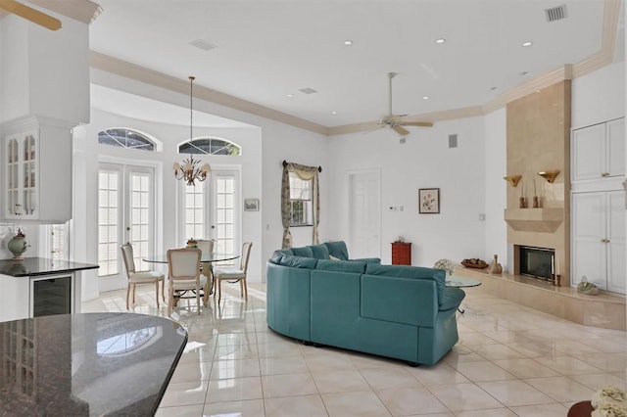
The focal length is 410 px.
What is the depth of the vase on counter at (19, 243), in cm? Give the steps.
Edge pixels: (19, 228), (15, 259)
Real size ≈ 32.2 cm
Size in the image = √((19 − 15)² + (259 − 228)²) = 31 px
Distance from the camera = focal length × real size / size in the image = 410 × 32.2 / 31 = 425.9 cm
